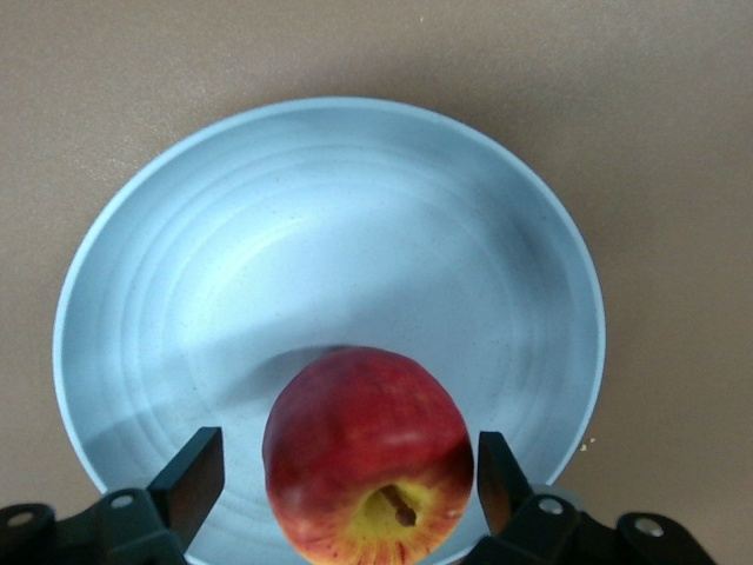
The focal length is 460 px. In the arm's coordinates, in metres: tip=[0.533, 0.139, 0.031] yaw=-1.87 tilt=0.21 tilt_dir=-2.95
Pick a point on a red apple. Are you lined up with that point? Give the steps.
Red apple: at (367, 452)
Going straight down, the gripper lands at: (351, 460)
Gap right in the picture ≈ 0.005 m
Gap up in the picture ≈ 0.022 m
Picture right, in the arm's axes = (cos(yaw), sin(yaw)) = (cos(-1.87), sin(-1.87)) = (-0.295, -0.956)
Picture up, in the arm's axes = (-sin(yaw), cos(yaw)) = (0.956, -0.295)
Move = gap right * picture right + gap up * picture up = 0.005 * (-0.295, -0.956) + 0.022 * (0.956, -0.295) = (0.020, -0.011) m
Target = tip + move = (0.533, 0.139) + (0.020, -0.011) = (0.553, 0.128) m
Length of the move = sqrt(0.020^2 + (-0.011)^2) = 0.023 m
Lined up (within 0.02 m)? 0.023 >= 0.02, so no
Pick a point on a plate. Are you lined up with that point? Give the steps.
Plate: at (304, 228)
Going straight down, the gripper lands at: (351, 460)
Gap right in the picture ≈ -0.013 m
Gap up in the picture ≈ 0.080 m
Picture right, in the arm's axes = (cos(yaw), sin(yaw)) = (cos(-1.87), sin(-1.87)) = (-0.295, -0.956)
Picture up, in the arm's axes = (-sin(yaw), cos(yaw)) = (0.956, -0.295)
Move = gap right * picture right + gap up * picture up = -0.013 * (-0.295, -0.956) + 0.080 * (0.956, -0.295) = (0.080, -0.011) m
Target = tip + move = (0.533, 0.139) + (0.080, -0.011) = (0.613, 0.128) m
Length of the move = sqrt(0.080^2 + (-0.011)^2) = 0.081 m
Lined up (within 0.02 m)? 0.081 >= 0.02, so no
